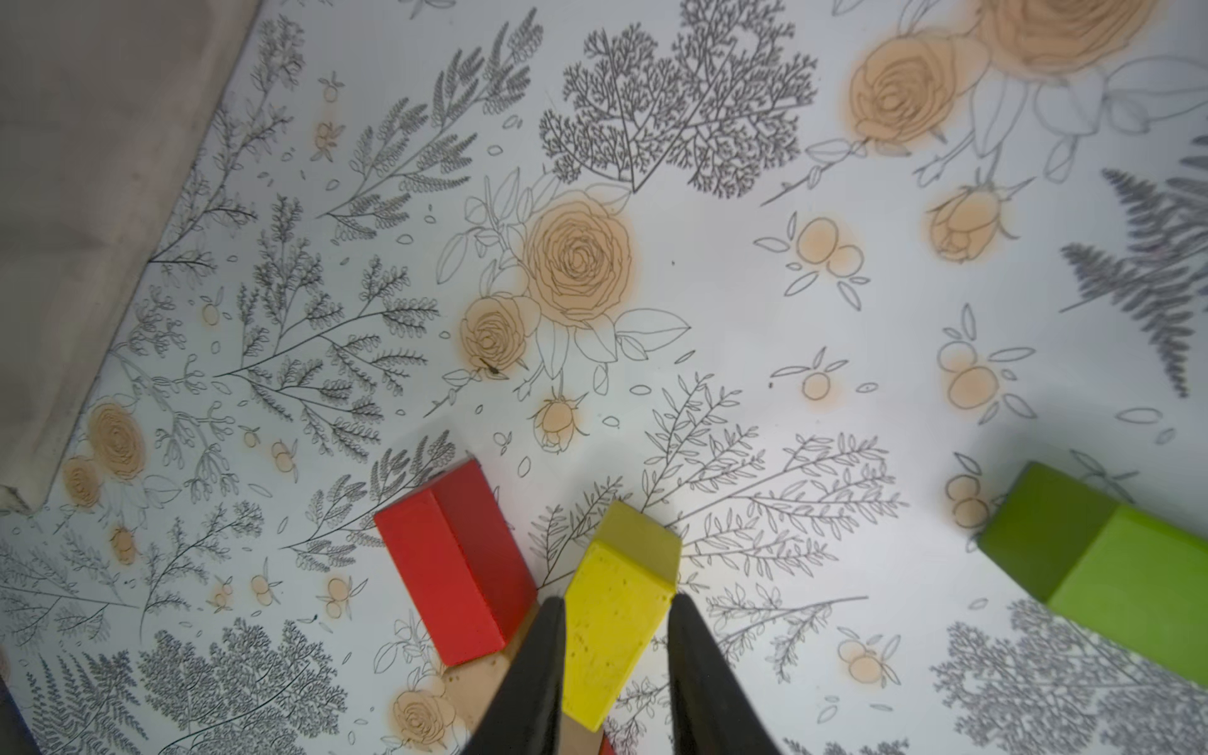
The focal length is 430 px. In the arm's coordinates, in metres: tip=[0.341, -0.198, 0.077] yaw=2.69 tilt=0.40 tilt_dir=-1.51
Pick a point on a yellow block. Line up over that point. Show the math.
Yellow block: pixel (626, 575)
Spot straight below the gripper: (645, 500)
Gap right in the picture ~ -0.001 m
Gap up in the picture ~ -0.011 m
Picture right, in the arm's axes = (cos(yaw), sin(yaw)) = (cos(2.69), sin(2.69)) = (-0.900, 0.436)
Picture up, in the arm's axes = (-sin(yaw), cos(yaw)) = (-0.436, -0.900)
Move = gap right * picture right + gap up * picture up = -0.001 * (-0.900, 0.436) + (-0.011) * (-0.436, -0.900) = (0.006, 0.009) m
Goal = tip + move = (0.341, -0.198) + (0.006, 0.009) = (0.347, -0.189) m
Length of the move = sqrt(0.006**2 + 0.009**2) = 0.011 m
Lined up already (within 0.02 m)? 0.011 < 0.02, so yes
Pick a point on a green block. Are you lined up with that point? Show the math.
Green block: pixel (1113, 567)
Spot straight below the gripper: (645, 500)
Gap right in the picture ~ 0.116 m
Gap up in the picture ~ 0.005 m, ignoring height (the point only appears below the landing spot because of the viewpoint)
Picture right, in the arm's axes = (cos(yaw), sin(yaw)) = (cos(2.69), sin(2.69)) = (-0.900, 0.436)
Picture up, in the arm's axes = (-sin(yaw), cos(yaw)) = (-0.436, -0.900)
Move = gap right * picture right + gap up * picture up = 0.116 * (-0.900, 0.436) + 0.005 * (-0.436, -0.900) = (-0.107, 0.046) m
Goal = tip + move = (0.341, -0.198) + (-0.107, 0.046) = (0.234, -0.152) m
Length of the move = sqrt((-0.107)**2 + 0.046**2) = 0.116 m
Lined up (within 0.02 m)? 0.116 >= 0.02, so no
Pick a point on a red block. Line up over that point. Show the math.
Red block: pixel (447, 536)
Spot straight below the gripper: (645, 500)
Gap right in the picture ~ -0.064 m
Gap up in the picture ~ -0.007 m
Picture right, in the arm's axes = (cos(yaw), sin(yaw)) = (cos(2.69), sin(2.69)) = (-0.900, 0.436)
Picture up, in the arm's axes = (-sin(yaw), cos(yaw)) = (-0.436, -0.900)
Move = gap right * picture right + gap up * picture up = -0.064 * (-0.900, 0.436) + (-0.007) * (-0.436, -0.900) = (0.061, -0.022) m
Goal = tip + move = (0.341, -0.198) + (0.061, -0.022) = (0.402, -0.220) m
Length of the move = sqrt(0.061**2 + (-0.022)**2) = 0.065 m
Lined up already (within 0.02 m)? 0.065 >= 0.02, so no
